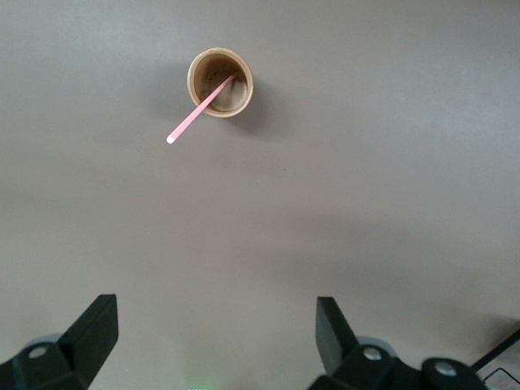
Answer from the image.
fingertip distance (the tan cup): 0.386 m
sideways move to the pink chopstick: 0.054 m left
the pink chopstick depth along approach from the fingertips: 0.217 m
